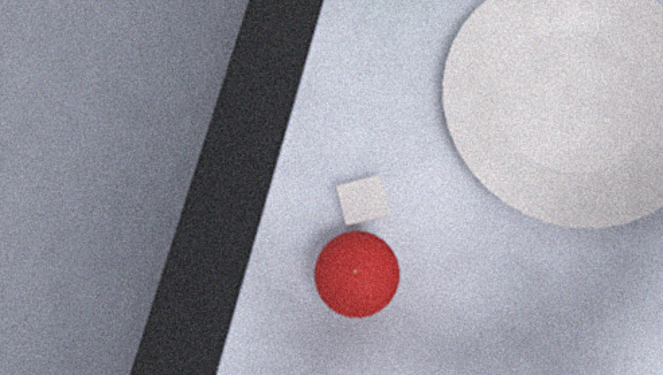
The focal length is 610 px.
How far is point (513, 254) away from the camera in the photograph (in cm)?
54.4

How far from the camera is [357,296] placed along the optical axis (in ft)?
1.599

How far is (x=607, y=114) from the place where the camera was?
0.556 meters

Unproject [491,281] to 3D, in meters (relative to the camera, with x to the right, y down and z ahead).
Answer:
(0.142, 0.083, 0.541)

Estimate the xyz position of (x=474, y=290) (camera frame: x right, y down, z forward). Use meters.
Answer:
(0.126, 0.091, 0.541)

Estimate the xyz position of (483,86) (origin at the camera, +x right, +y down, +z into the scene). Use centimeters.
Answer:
(14.3, -9.5, 56.5)

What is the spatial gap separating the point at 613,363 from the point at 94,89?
2.485ft

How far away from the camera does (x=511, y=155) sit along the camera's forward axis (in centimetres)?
55.3

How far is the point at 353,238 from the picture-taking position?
50.2 centimetres

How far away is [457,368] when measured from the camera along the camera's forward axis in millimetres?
531

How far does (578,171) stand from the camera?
54.8 centimetres

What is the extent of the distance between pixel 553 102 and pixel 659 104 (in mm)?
98

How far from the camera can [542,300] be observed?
535 mm

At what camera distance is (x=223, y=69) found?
141.4 centimetres
